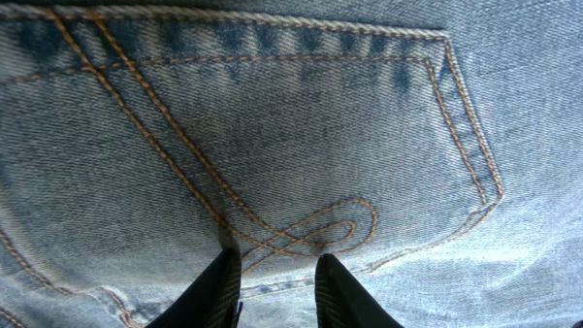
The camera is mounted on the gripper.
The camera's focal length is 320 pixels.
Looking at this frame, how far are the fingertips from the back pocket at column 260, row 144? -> 1.6 inches
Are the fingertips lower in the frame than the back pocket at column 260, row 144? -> yes
